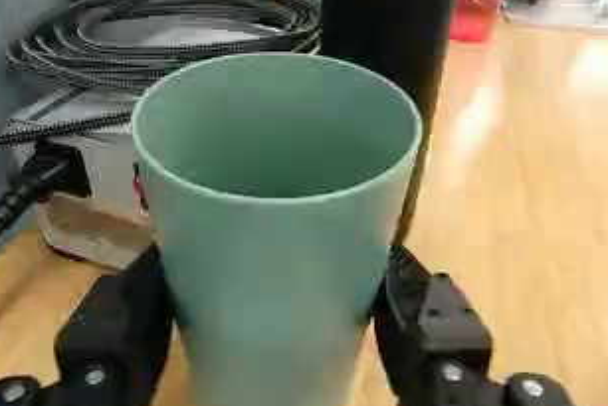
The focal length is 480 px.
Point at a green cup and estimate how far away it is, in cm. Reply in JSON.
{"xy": [274, 155], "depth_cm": 18.3}
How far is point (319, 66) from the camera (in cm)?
16.2
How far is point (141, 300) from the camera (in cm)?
14.7
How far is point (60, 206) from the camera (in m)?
0.29
